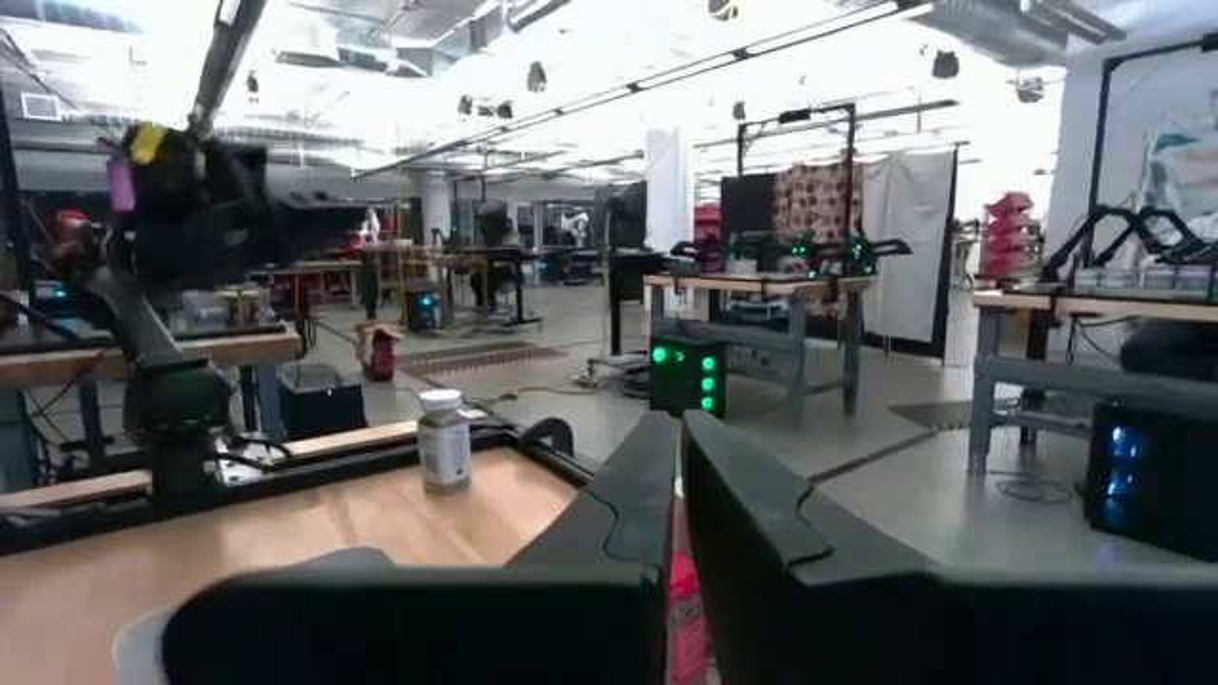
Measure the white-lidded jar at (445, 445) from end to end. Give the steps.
Physical size ≈ 11.6 cm
Edge pixels: (445, 389), (445, 491)
Size in pixels = 491 - 389 = 102 px
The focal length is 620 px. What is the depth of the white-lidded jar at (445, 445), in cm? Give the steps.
Distance = focal length × physical size / size in pixels = 620 × 11.6 / 102 = 70.5 cm
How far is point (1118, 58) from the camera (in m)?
4.170
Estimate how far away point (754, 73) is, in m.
5.782
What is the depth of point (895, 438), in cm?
356.6
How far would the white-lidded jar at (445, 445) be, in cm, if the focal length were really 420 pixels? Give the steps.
Distance = focal length × physical size / size in pixels = 420 × 11.6 / 102 = 47.8 cm
